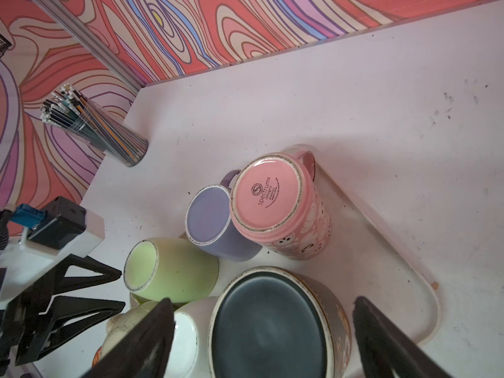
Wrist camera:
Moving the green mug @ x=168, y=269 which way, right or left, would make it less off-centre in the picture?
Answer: right
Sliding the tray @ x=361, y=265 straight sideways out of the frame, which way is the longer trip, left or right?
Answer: left
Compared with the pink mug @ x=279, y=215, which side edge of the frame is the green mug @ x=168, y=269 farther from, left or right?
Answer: right
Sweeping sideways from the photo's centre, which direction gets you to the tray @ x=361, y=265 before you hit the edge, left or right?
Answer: right
